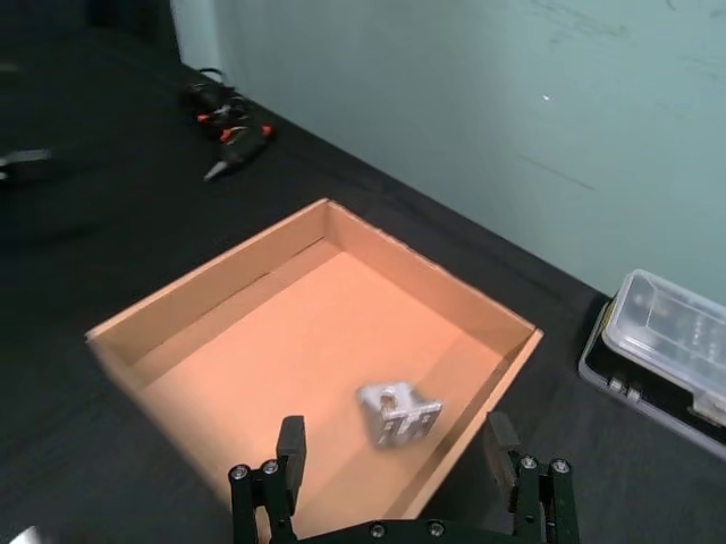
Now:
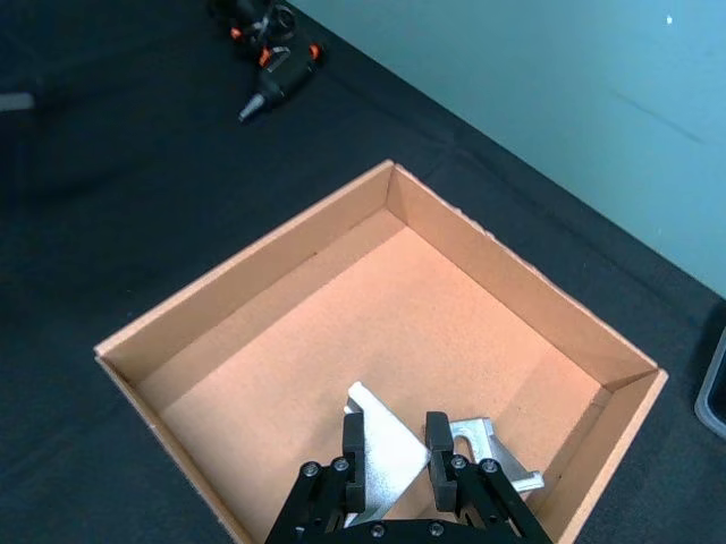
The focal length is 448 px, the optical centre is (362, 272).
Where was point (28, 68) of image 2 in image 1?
[30, 150]
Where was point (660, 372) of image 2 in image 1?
[536, 332]
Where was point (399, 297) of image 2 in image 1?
[338, 301]
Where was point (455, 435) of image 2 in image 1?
[381, 394]
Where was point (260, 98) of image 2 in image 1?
[222, 163]
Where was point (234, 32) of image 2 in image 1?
[199, 117]
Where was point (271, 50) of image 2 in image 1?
[230, 129]
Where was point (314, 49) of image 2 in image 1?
[266, 128]
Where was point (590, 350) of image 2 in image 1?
[489, 327]
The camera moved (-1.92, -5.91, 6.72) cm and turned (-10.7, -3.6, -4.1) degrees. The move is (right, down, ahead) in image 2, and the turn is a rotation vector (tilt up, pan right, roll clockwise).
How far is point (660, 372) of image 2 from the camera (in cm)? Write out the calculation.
In image 1: (536, 332)
Lens distortion: small
With the camera's turn undone = (536, 332) rotated by (10.7, 3.6, 4.1) degrees = (565, 262)
Disparity in y = 262 - 372 = -110 px
Pixels from centre = 262 - 272 = -10 px
Depth = (focal length * move down - pixels from centre * move ahead) / disparity = (448 * (-5.91) - (-10) * 6.72) / (-110) = (-2647.68 - (-67.2)) / (-110) = -2580.48 / (-110) = 23.5 cm
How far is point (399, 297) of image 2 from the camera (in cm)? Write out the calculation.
In image 1: (338, 301)
Lens distortion: small
With the camera's turn undone = (338, 301) rotated by (10.7, 3.6, 4.1) degrees = (367, 216)
Disparity in y = 216 - 297 = -81 px
Pixels from centre = 216 - 272 = -56 px
Depth = (focal length * move down - pixels from centre * move ahead) / disparity = (448 * (-5.91) - (-56) * 6.72) / (-81) = (-2647.68 - (-376.32)) / (-81) = -2271.36 / (-81) = 28.0 cm
